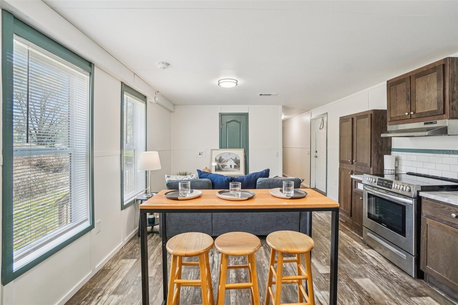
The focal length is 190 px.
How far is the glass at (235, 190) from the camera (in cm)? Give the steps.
Edge pixels: (235, 181), (235, 197)
Actual span: about 11.1 cm
Span in pixels = 197 - 181 = 16 px
Depth = focal length * actual span / span in pixels = 190 * 11.1 / 16 = 131.8 cm
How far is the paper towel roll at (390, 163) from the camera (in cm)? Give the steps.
Edge pixels: (389, 154), (389, 170)
Actual span: about 21.7 cm
Span in pixels = 170 - 154 = 16 px
Depth = focal length * actual span / span in pixels = 190 * 21.7 / 16 = 257.7 cm
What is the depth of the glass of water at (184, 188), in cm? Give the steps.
Edge pixels: (184, 181), (184, 197)
Actual span: about 11.6 cm
Span in pixels = 197 - 181 = 16 px
Depth = focal length * actual span / span in pixels = 190 * 11.6 / 16 = 137.8 cm
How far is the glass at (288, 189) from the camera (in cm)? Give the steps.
Edge pixels: (288, 180), (288, 197)
Actual span: about 11.9 cm
Span in pixels = 197 - 180 = 17 px
Depth = focal length * actual span / span in pixels = 190 * 11.9 / 17 = 133.0 cm
